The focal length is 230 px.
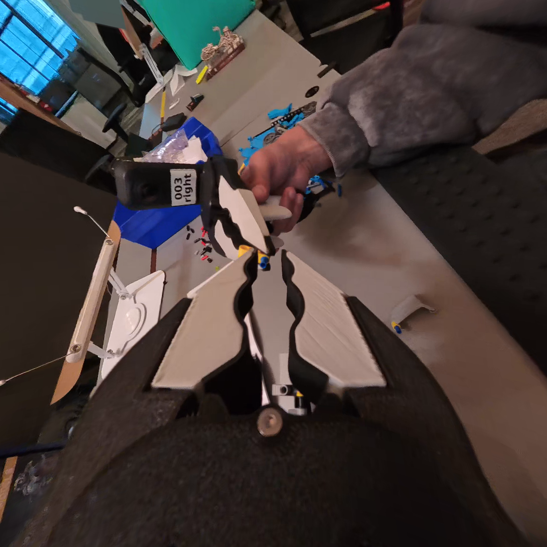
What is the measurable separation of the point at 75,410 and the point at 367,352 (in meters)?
1.37

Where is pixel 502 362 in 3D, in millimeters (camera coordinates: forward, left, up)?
(207, -207, -81)

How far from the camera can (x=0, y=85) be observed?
111.52 inches

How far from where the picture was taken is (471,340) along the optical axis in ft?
0.73

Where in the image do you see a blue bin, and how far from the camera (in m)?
[159,219], 0.532 m

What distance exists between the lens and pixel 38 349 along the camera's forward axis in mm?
315

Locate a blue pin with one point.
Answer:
(263, 262)

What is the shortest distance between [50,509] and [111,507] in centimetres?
1.4

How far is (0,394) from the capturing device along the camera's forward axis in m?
0.28

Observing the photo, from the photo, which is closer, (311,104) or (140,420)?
(140,420)

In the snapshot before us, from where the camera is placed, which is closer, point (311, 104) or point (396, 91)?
point (396, 91)

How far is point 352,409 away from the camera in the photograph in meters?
0.06

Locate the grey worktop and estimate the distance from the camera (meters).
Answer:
(370, 281), 0.294 meters

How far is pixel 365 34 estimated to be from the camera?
3.030 ft

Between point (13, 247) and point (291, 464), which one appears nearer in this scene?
point (291, 464)

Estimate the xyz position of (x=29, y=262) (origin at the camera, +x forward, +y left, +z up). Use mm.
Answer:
(349, 371, 17)

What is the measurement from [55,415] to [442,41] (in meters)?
1.54

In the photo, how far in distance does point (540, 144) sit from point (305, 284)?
49.3 cm

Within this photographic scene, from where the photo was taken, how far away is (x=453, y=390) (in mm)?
216

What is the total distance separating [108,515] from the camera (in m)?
0.04
